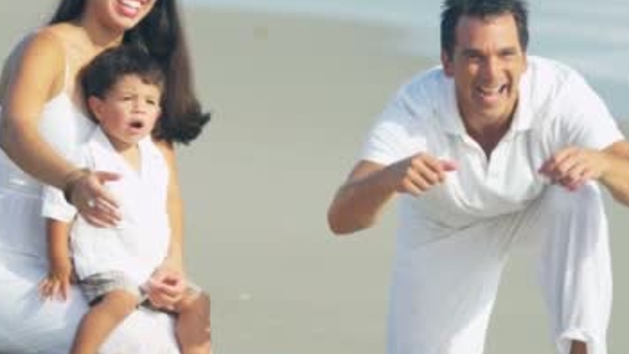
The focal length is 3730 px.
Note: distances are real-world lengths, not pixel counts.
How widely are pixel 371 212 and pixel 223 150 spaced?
6784mm

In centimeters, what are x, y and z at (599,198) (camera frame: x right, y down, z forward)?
(78, 6, 1023)

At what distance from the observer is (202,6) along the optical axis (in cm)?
2359

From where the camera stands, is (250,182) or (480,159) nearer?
(480,159)

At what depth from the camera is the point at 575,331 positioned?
10.1m

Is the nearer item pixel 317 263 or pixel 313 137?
pixel 317 263

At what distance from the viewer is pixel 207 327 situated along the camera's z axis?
1000 centimetres

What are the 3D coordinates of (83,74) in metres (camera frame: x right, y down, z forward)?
(-0.62, -0.28, 10.03)

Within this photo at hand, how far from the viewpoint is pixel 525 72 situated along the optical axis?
10.3 meters

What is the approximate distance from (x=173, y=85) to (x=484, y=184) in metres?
0.91

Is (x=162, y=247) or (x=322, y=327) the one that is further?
(x=322, y=327)

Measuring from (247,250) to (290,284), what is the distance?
0.77 meters

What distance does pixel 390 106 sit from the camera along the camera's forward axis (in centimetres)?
1035

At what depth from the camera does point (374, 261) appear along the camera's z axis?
13.8 meters

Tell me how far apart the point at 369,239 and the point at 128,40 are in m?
3.95

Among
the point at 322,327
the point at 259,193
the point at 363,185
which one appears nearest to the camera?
the point at 363,185

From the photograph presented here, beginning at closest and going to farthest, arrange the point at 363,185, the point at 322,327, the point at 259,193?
the point at 363,185 < the point at 322,327 < the point at 259,193

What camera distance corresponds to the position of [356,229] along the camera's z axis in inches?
401

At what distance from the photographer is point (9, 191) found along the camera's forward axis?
33.1 feet

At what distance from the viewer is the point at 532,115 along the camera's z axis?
10253 mm

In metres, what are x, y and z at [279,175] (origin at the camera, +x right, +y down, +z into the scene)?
(-0.15, -0.01, 15.96)

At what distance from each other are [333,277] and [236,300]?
771 millimetres

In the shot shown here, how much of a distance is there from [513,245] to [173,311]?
125 cm
